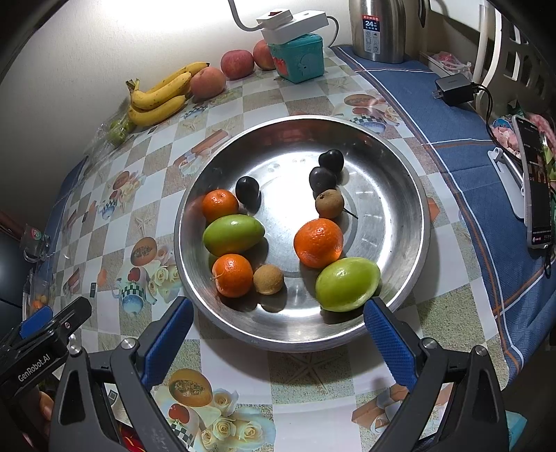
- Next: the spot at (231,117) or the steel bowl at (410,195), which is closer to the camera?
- the steel bowl at (410,195)
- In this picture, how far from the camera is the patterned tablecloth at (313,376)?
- about 5.7 inches
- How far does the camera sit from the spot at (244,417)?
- about 5.3 inches
